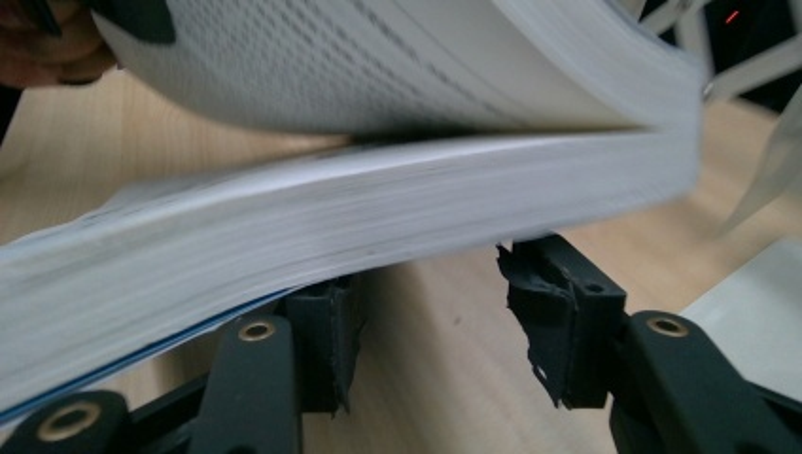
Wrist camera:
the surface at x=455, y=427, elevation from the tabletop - 0.0 cm.
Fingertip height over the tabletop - 9.2 cm.
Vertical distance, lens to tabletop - 17.3 cm.
